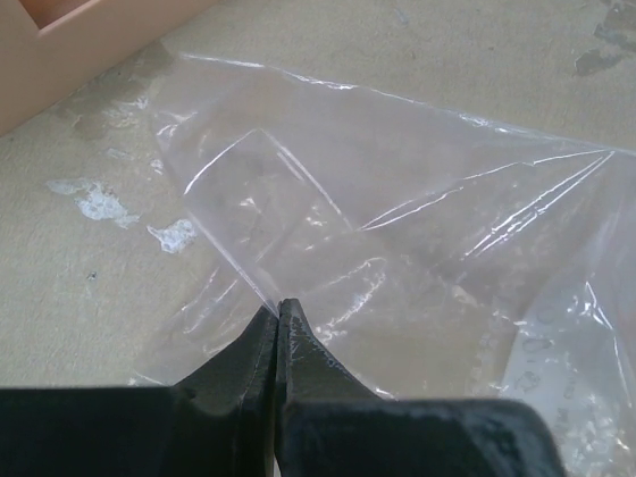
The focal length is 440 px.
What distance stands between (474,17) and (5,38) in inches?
8.73

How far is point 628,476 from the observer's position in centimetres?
22.3

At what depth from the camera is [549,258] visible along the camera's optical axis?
230 millimetres

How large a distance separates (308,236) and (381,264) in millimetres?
38

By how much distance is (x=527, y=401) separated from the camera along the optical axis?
0.221 m

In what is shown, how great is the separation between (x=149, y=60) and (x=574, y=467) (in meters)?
0.285

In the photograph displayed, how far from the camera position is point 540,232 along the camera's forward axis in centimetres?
23.0

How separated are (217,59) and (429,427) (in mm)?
213

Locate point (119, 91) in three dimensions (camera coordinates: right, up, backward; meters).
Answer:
(-0.092, 0.068, -0.200)

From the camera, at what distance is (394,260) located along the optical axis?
215mm

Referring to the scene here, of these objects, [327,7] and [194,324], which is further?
[327,7]

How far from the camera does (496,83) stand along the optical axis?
0.785 ft

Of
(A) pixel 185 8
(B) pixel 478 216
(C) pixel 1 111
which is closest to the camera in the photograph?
(C) pixel 1 111

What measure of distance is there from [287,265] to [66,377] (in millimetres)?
105

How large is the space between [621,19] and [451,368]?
228mm

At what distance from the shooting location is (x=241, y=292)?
0.199 metres

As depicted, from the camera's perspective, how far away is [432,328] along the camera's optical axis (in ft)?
0.704

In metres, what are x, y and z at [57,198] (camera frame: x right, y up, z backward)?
(-0.114, 0.018, -0.189)

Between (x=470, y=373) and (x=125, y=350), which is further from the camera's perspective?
(x=470, y=373)

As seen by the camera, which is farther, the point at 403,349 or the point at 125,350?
the point at 403,349

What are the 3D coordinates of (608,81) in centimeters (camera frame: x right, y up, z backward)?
(16.6, 9.0, -25.4)

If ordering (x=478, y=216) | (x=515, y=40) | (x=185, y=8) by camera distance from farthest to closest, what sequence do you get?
(x=515, y=40) → (x=478, y=216) → (x=185, y=8)

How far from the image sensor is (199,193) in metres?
0.201
